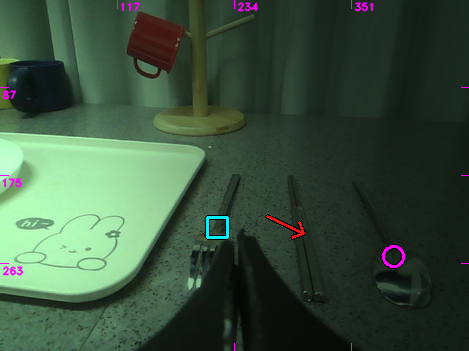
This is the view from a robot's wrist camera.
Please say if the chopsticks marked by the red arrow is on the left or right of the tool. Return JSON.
{"estimate": "right"}
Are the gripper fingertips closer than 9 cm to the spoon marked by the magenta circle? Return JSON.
{"estimate": false}
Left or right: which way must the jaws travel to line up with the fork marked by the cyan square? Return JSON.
{"estimate": "left"}
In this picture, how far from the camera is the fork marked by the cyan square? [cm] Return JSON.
{"estimate_cm": 30.0}
